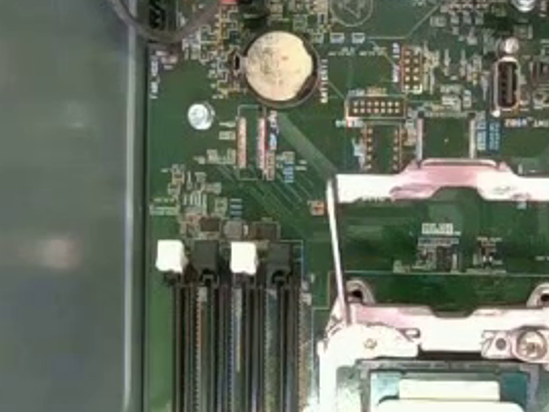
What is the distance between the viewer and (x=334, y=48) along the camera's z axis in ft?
0.779

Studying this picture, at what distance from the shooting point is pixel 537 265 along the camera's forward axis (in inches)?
8.97

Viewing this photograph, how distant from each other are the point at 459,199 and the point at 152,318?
0.097 metres

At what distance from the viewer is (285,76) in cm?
23.4

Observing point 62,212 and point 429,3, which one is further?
point 429,3

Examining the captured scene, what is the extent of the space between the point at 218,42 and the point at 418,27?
0.194 ft

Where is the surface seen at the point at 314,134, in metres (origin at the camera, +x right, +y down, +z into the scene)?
(0.012, -0.021, 0.239)

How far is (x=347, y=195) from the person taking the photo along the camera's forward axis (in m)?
0.233

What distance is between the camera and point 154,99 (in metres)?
0.248

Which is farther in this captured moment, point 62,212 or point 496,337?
point 496,337

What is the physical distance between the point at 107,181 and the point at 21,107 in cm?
5.0

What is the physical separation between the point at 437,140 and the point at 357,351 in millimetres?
65

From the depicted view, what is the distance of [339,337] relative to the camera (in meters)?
0.235

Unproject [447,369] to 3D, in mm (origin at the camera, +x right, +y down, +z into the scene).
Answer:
(49, 47, 229)

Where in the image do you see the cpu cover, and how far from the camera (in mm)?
(459, 187), 229 mm

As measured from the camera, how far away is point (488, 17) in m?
0.229

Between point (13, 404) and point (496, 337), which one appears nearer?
point (13, 404)

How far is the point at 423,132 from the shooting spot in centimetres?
23.3
